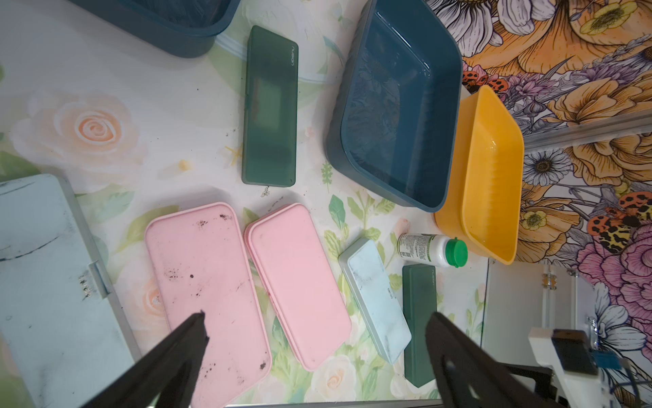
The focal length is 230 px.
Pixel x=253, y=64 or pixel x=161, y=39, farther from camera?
pixel x=253, y=64

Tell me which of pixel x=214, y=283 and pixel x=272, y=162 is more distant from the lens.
pixel x=272, y=162

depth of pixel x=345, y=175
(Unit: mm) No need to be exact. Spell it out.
three hundred fifty-nine millimetres

